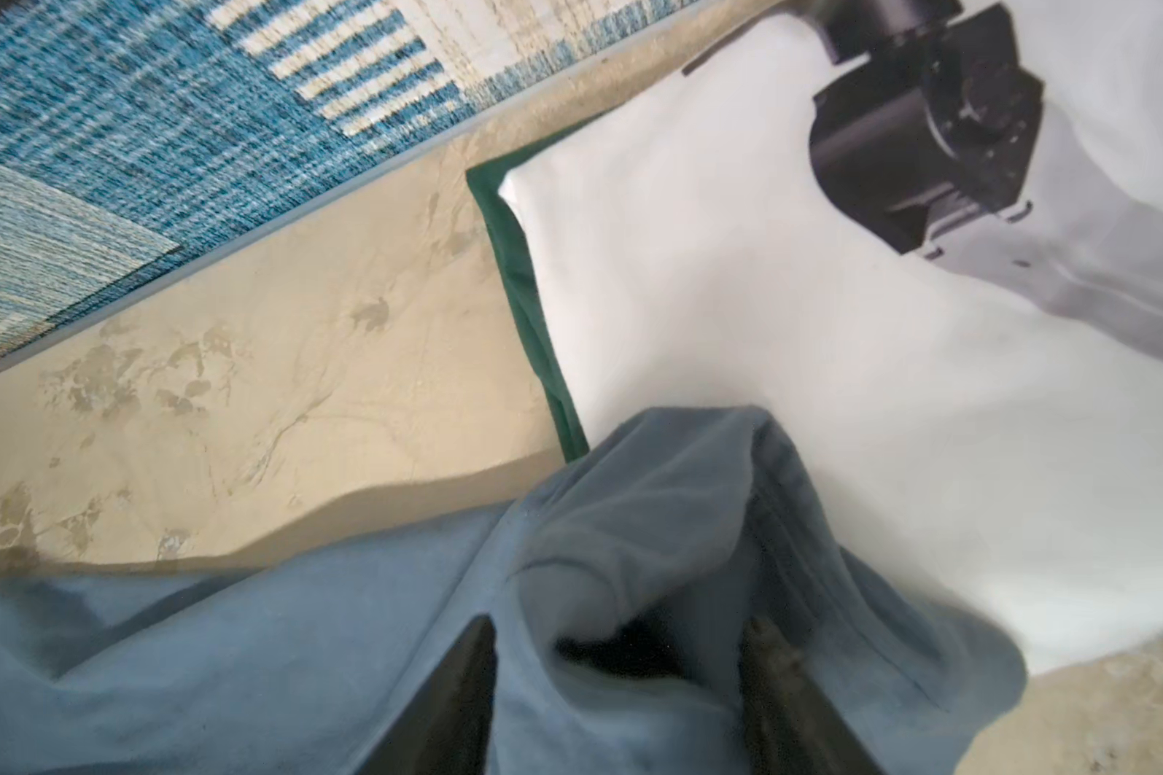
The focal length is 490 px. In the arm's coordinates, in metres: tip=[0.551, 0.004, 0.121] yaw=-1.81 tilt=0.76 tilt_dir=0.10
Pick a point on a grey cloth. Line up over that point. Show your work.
Grey cloth: at (123, 695)
Spot straight below the gripper: (665, 608)
Error right in the picture ≈ -0.272 m
Error up in the picture ≈ -0.055 m
Picture right, in the arm's axes = (cos(yaw), sin(yaw)) = (cos(-1.81), sin(-1.81)) = (-0.237, -0.972)
Picture up, in the arm's axes = (-sin(yaw), cos(yaw)) = (0.972, -0.237)
Move = error right × picture right + error up × picture up = -0.272 × (-0.237, -0.972) + (-0.055) × (0.972, -0.237) = (0.011, 0.277) m
New position = tip + move = (0.551, 0.004) + (0.011, 0.277) = (0.562, 0.281) m
Length of the move = √(0.011² + 0.277²) = 0.277 m
Lined up before moving (within 0.02 m)? 0.277 ≥ 0.02, so no
